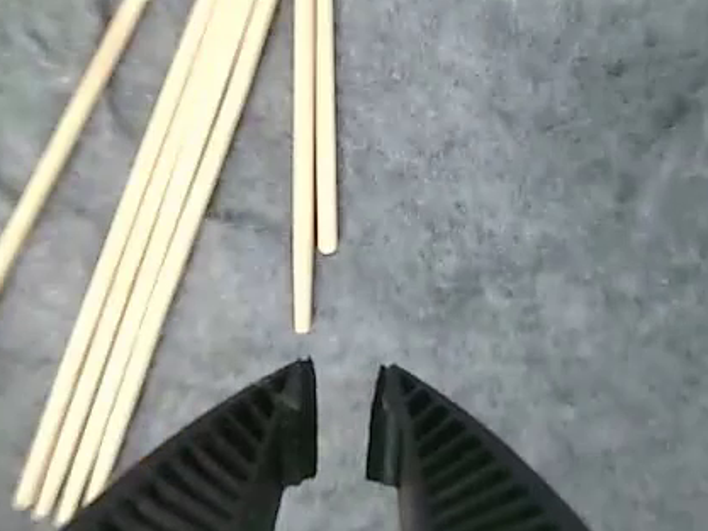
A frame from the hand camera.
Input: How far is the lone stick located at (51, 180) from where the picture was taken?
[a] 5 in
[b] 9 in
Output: b
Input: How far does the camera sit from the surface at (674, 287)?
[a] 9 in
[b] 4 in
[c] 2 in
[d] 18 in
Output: a
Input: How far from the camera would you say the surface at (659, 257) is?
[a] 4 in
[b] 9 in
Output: b
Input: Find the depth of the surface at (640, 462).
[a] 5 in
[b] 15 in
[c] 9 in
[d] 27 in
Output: c
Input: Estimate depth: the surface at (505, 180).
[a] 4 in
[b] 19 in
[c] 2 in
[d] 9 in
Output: d
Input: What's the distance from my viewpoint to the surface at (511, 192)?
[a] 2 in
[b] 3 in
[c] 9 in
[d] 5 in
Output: c
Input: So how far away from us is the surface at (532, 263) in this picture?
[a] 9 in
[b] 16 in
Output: a
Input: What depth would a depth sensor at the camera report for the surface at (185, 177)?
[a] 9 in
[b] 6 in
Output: a
